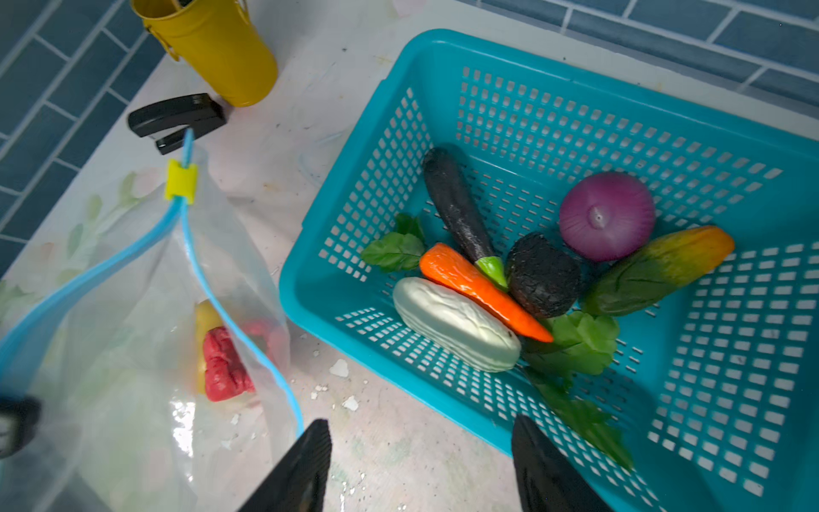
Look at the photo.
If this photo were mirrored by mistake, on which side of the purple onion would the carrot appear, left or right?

right

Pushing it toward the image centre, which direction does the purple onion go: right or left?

left

